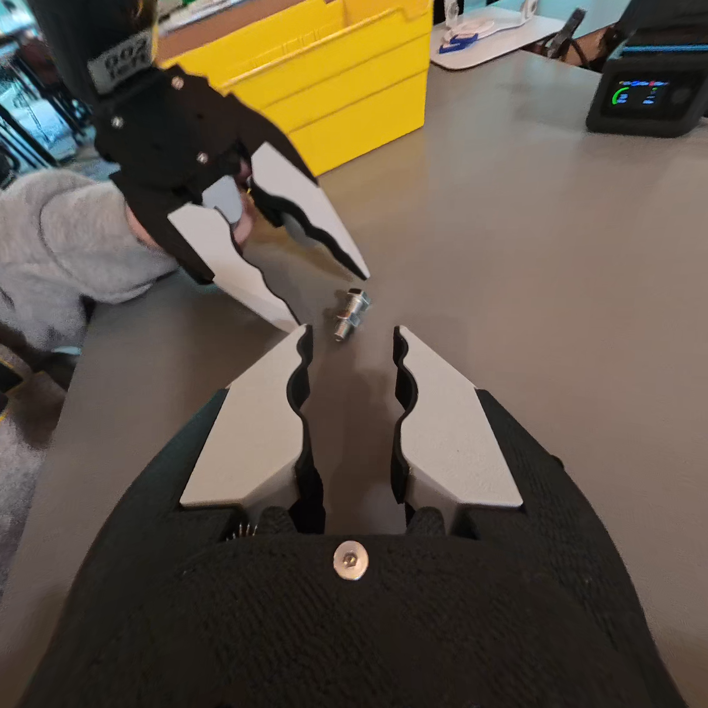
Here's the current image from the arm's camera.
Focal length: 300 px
The lit screen at (647, 95) sits 23.0 cm from the camera.
Measured from the camera, the spot at pixel (265, 364) is 10.5 cm away.
Comparing the yellow plastic bin at (325, 88) and the table at (536, 268), the smaller distance from the camera belongs to the table.
The estimated depth of the grey sleeve at (69, 237) from the camera is 24.4 cm.
Relative to the camera, the bolt at (350, 316) sits at a depth of 20.0 cm.
The spot at pixel (216, 251) has a depth from the camera of 17.2 cm.
The z-distance from the camera to the white board at (496, 38) is 43.0 cm.
Looking through the camera, the spot at pixel (47, 86) is about 320.5 cm away.
